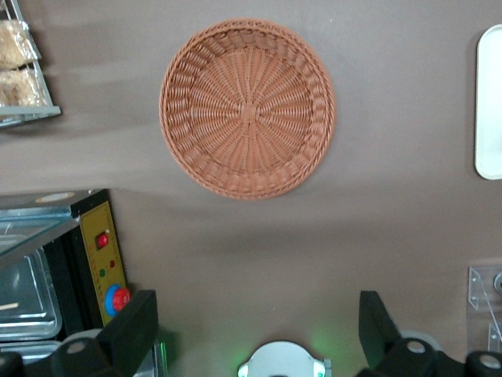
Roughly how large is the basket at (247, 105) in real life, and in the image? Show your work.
True span ≈ 29.3 cm
Edge pixels: (247, 19), (247, 198)
Apparent span = 198 - 19 = 179 px
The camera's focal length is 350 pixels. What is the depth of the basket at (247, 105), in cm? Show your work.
Depth = focal length · true span / apparent span = 350 · 29.3 / 179 = 57.3 cm
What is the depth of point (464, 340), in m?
0.719
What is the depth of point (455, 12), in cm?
57.3
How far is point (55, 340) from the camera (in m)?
0.603
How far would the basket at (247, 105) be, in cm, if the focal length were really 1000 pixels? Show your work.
Depth = focal length · true span / apparent span = 1000 · 29.3 / 179 = 163.7 cm
